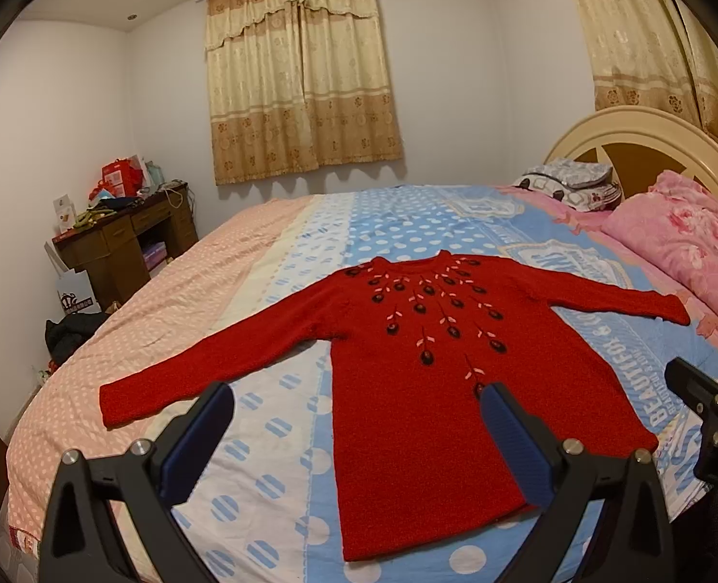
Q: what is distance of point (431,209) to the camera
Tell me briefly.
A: Point (431,209) has a depth from the camera of 0.95m.
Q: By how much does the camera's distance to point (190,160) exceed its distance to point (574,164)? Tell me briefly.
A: Compared with point (574,164), point (190,160) is farther from the lens by 0.83m.
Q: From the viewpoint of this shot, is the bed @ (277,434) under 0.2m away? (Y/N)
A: N.
